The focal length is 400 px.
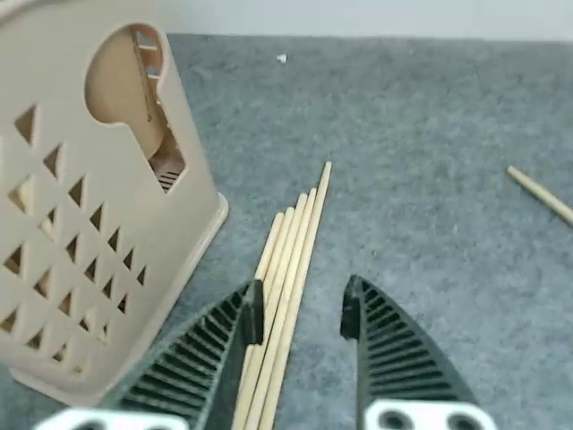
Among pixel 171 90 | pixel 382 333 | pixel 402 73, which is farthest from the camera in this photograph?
pixel 402 73

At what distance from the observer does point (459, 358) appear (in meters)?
0.193

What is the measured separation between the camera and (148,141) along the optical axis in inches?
7.47

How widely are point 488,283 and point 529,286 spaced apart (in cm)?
2.1

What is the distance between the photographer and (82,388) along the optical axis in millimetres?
182

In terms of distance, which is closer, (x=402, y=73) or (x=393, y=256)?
(x=393, y=256)

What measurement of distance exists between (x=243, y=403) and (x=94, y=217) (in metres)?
0.106

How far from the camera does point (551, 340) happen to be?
195 millimetres

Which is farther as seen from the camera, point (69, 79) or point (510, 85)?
point (510, 85)

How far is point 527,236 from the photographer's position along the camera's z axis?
23.4cm

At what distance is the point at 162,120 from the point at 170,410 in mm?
151

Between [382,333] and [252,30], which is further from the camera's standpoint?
[252,30]

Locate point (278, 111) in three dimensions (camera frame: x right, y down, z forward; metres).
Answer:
(-0.015, -0.086, 0.335)

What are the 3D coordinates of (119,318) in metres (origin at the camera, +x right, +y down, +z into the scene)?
(-0.084, 0.049, 0.192)

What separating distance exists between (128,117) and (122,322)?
0.097 meters

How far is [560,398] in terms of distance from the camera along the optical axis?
178 mm

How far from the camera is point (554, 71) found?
1.098 ft

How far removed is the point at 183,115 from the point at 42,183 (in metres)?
0.080

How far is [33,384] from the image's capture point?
0.201m

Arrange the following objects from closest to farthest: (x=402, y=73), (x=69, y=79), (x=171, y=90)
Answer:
1. (x=69, y=79)
2. (x=171, y=90)
3. (x=402, y=73)

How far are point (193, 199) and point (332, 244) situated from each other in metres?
0.086

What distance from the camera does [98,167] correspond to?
0.523 ft

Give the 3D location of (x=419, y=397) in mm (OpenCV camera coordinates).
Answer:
(24, 36, 81)
